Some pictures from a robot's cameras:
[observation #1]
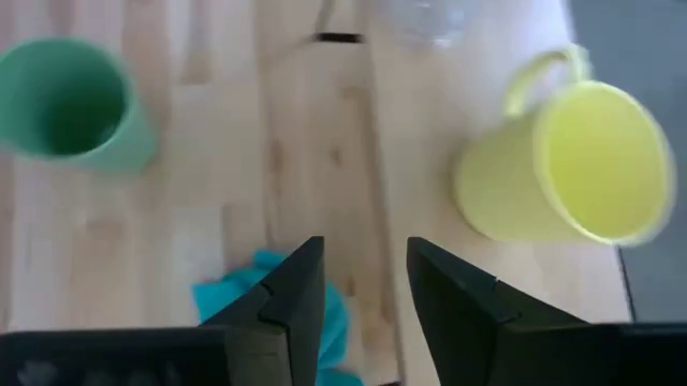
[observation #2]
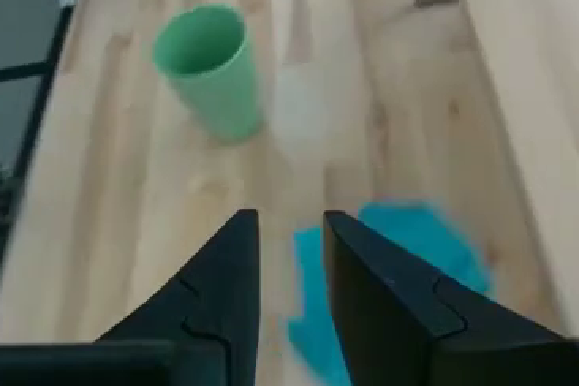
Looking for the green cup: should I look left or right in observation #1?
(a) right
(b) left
b

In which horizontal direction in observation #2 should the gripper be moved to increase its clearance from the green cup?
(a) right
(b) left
a

